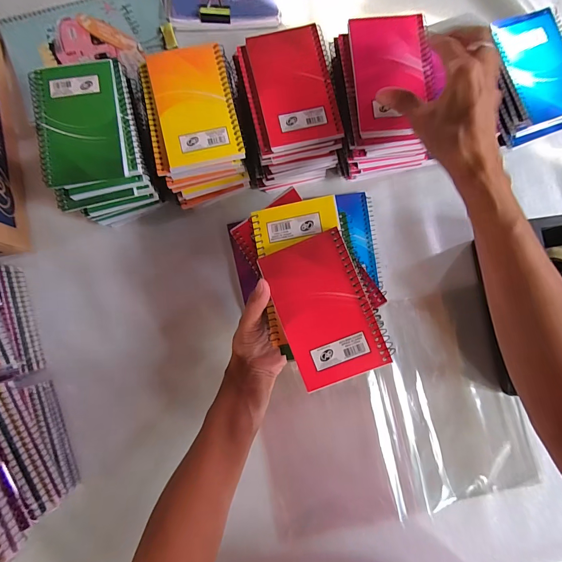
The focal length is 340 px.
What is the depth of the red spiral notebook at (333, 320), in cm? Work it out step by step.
Edges: (298, 241), (351, 377)
True size: about 13.2 cm
Apparent size = sqrt((351 - 298)^2 + (377 - 241)^2) = 146 px
Distance from the camera = focal length * true size / apparent size = 340 * 13.2 / 146 = 30.7 cm
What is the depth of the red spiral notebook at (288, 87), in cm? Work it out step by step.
Edges: (278, 31), (304, 144)
True size: about 12.7 cm
Apparent size = sqrt((304 - 278)^2 + (144 - 31)^2) = 116 px
Distance from the camera = focal length * true size / apparent size = 340 * 12.7 / 116 = 37.2 cm
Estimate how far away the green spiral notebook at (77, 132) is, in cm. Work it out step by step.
Edges: (73, 64), (90, 182)
True size: about 12.4 cm
Apparent size = sqrt((90 - 73)^2 + (182 - 64)^2) = 119 px
Distance from the camera = focal length * true size / apparent size = 340 * 12.4 / 119 = 35.4 cm
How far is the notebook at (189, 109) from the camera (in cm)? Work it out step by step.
Edges: (179, 48), (205, 165)
True size: about 13.1 cm
Apparent size = sqrt((205 - 179)^2 + (165 - 48)^2) = 120 px
Distance from the camera = focal length * true size / apparent size = 340 * 13.1 / 120 = 37.1 cm
